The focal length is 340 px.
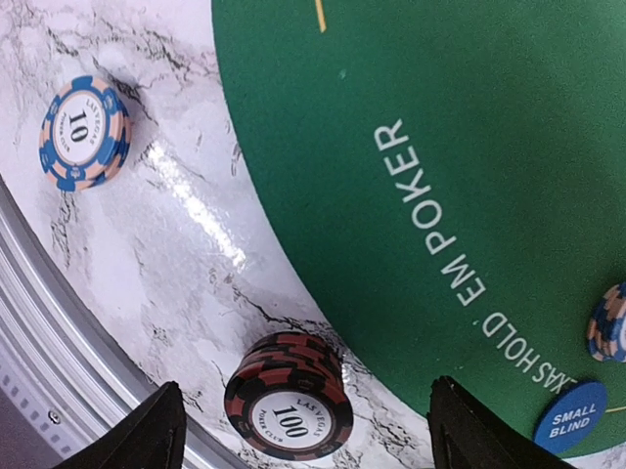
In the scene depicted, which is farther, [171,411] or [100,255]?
[100,255]

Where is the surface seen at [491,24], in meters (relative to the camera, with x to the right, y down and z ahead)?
(0.067, -0.075, 0.093)

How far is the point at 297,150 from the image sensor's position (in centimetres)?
10.8

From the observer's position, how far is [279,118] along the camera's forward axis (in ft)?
0.349

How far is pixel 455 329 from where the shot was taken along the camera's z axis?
0.377 ft

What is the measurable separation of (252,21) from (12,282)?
178 millimetres

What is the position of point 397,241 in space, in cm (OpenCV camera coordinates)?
(3.1, 0.3, 11.0)

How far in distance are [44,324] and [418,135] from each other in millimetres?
196

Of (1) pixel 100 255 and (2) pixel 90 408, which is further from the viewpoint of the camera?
(2) pixel 90 408

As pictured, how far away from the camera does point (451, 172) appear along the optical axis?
0.343ft

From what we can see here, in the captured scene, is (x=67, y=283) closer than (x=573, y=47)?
No

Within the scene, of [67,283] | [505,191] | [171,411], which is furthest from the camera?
[67,283]

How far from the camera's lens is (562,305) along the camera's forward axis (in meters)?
0.110

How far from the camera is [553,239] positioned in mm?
105

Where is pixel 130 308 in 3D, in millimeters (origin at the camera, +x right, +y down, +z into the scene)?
(-73, 32, 127)

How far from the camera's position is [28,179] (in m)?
0.120

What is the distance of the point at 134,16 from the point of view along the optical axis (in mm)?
103

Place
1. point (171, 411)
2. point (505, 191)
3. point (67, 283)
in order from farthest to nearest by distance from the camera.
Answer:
point (67, 283) → point (505, 191) → point (171, 411)

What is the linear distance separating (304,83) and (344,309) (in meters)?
0.078

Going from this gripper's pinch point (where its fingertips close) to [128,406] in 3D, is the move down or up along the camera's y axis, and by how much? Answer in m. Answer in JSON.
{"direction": "down", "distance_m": 0.039}

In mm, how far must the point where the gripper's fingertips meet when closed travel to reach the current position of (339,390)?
10

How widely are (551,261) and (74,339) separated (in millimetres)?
218

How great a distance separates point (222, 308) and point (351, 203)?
61 millimetres

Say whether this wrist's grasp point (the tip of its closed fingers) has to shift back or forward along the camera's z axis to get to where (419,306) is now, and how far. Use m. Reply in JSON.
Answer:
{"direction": "forward", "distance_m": 0.021}

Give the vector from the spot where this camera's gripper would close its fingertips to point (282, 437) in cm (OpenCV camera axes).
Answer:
(-0.9, 1.6, 0.4)

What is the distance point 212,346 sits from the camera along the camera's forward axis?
0.414ft

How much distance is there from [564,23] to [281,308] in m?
0.161
